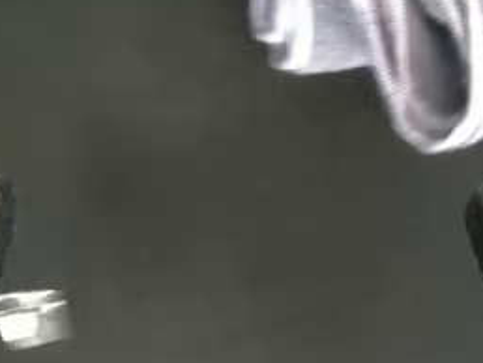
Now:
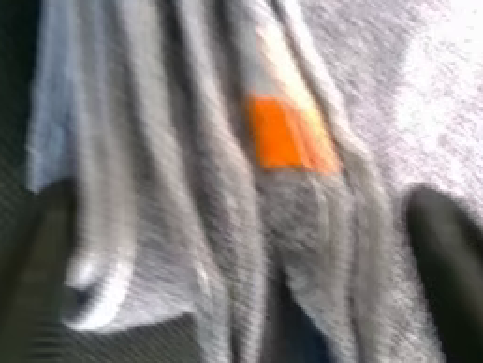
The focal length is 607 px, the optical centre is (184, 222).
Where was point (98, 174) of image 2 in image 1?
out of view
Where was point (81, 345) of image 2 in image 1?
[300, 108]
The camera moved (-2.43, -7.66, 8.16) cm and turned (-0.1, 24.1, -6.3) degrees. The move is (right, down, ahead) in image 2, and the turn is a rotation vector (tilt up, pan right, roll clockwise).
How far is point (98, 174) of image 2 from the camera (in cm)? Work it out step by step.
In image 1: out of view, so can't triangulate
Estimated depth: about 11.1 cm
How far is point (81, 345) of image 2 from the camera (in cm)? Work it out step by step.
In image 1: (300, 108)
Lens distortion: small
Corrected for the turn = (300, 108) rotated by (0.1, -24.1, 6.3) degrees = (53, 106)
Shift in y = 106 - 345 = -239 px
Pixels from centre = 106 - 222 = -116 px
Depth = (focal length * move down - pixels from centre * move ahead) / shift = (607 * (-7.66) - (-116) * 8.16) / (-239) = (-4649.62 - (-946.56)) / (-239) = -3703.06 / (-239) = 15.5 cm
